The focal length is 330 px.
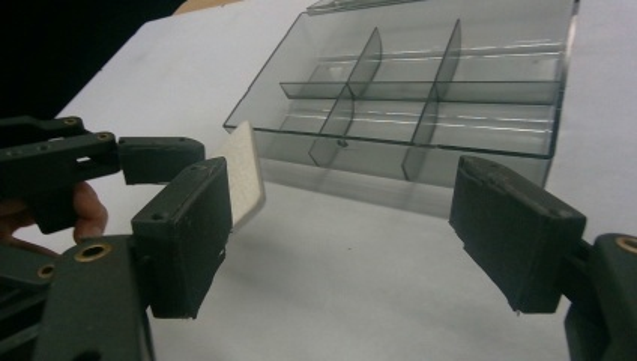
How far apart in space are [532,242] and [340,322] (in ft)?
0.364

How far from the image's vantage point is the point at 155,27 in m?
0.553

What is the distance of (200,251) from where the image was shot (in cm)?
7.4

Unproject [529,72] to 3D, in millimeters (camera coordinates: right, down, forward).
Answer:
(130, -66, 198)

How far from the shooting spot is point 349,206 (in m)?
0.195

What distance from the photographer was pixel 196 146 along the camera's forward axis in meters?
0.163

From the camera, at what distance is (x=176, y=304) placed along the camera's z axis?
0.224ft

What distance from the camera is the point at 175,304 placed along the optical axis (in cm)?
6.8

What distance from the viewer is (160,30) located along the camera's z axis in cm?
53.2

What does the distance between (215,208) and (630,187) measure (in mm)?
176

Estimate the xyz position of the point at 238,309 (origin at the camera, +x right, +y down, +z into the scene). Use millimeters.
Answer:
(-45, 73, 185)

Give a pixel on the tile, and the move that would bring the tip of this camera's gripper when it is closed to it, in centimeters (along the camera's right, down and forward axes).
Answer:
[244,176], offset (-3.8, -0.8, 1.9)

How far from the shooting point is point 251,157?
0.134m

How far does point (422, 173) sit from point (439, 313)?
67mm

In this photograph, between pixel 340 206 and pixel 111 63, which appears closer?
pixel 340 206

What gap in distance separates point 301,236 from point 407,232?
0.205ft

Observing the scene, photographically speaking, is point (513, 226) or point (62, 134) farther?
point (62, 134)

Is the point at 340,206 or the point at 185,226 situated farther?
the point at 340,206
